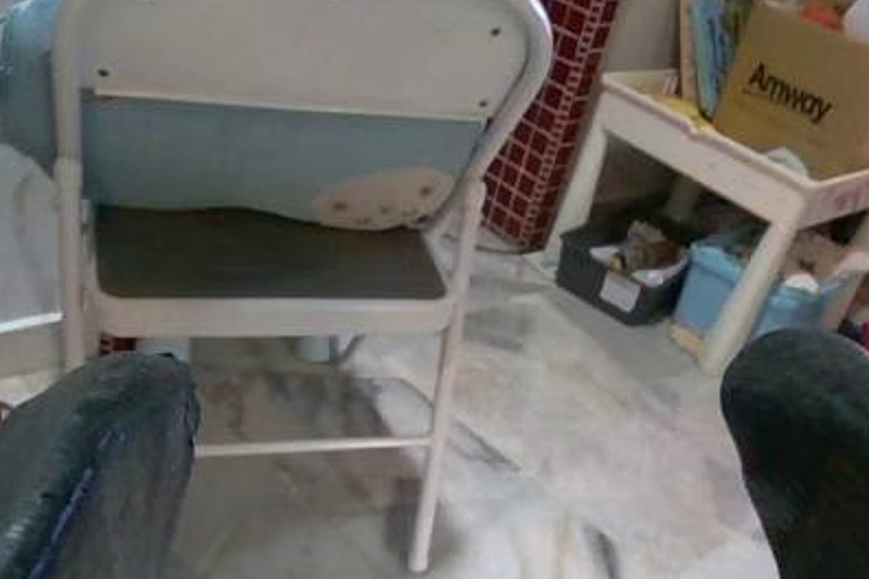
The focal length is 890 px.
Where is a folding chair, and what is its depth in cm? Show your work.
Pixel: (281, 145)
Edges: (38, 165), (471, 270)
Apparent size = sqrt((471 - 38)**2 + (270 - 165)**2) = 446 px
Actual size ~ 45.5 cm
Depth = focal length * actual size / apparent size = 890 * 45.5 / 446 = 90.8 cm
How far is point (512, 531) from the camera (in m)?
1.233
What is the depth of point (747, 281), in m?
1.567
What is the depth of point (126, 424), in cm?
7.7
